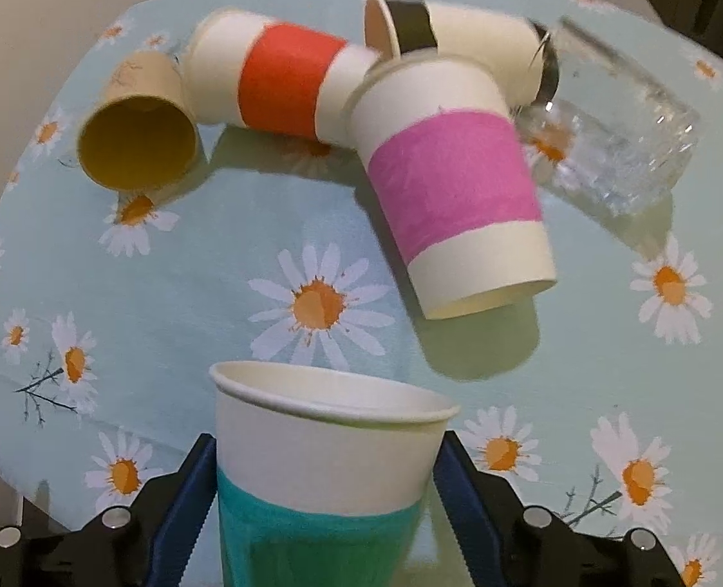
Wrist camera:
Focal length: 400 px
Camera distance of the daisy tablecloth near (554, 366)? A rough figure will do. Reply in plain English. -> The depth is 6 inches.
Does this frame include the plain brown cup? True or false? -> true
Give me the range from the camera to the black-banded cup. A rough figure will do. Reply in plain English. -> It's about 6 inches away.
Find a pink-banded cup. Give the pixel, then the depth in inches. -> (451, 186), 5 inches
